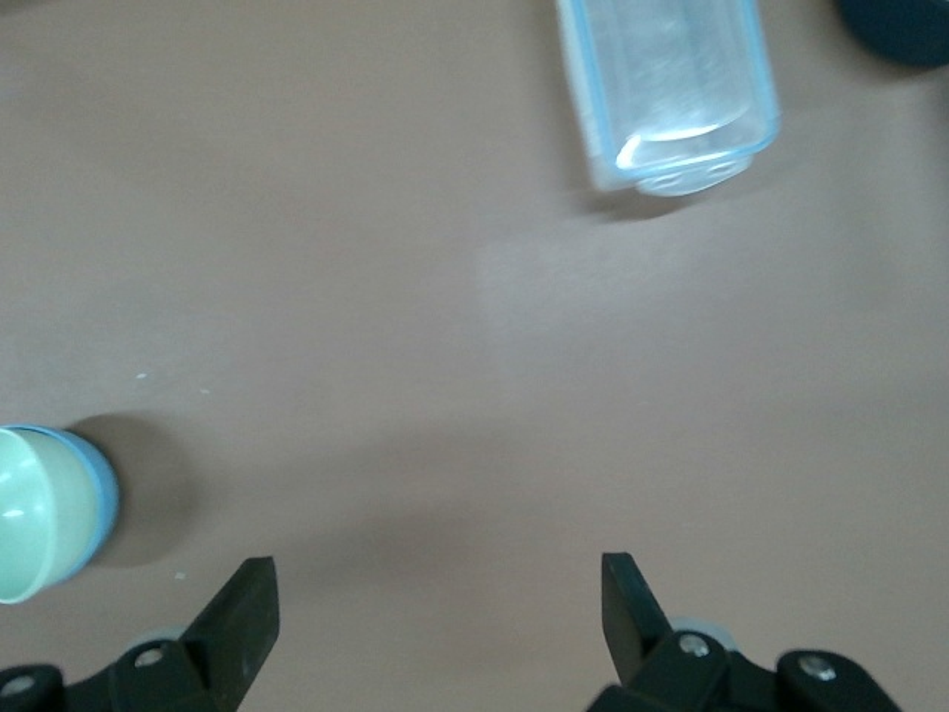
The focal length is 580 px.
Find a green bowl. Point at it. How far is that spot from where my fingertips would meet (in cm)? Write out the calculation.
Where the fingertips would meet: pixel (440, 567), depth: about 16.4 cm
Green bowl: pixel (33, 512), depth: about 45.2 cm
Forward = object depth - fingertip depth = 45.2 - 16.4 = 28.8 cm
Right of the fingertips: about -34.3 cm
Down from the fingertips: about 6.3 cm
Distance = sqrt(forward^2 + right^2 + down^2) = sqrt(28.8^2 + (-34.3)^2 + 6.3^2) = 45.2 cm
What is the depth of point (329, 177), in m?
0.492
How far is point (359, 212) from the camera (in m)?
0.492
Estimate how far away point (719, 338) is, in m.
0.488
